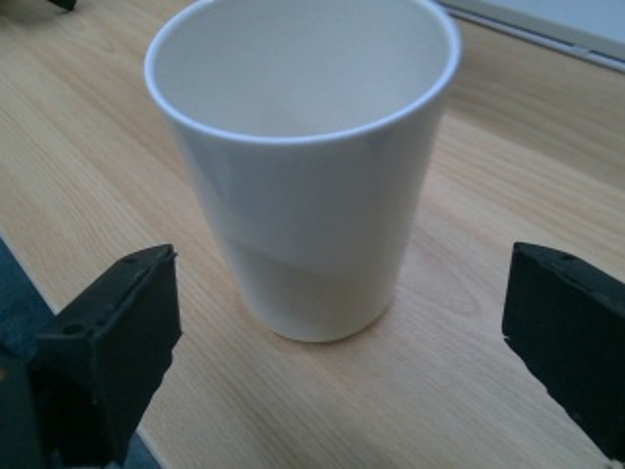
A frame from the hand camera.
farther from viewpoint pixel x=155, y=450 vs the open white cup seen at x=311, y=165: Pixel x=155, y=450.
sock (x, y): No sock visible.
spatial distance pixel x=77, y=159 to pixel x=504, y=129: 0.24 m.
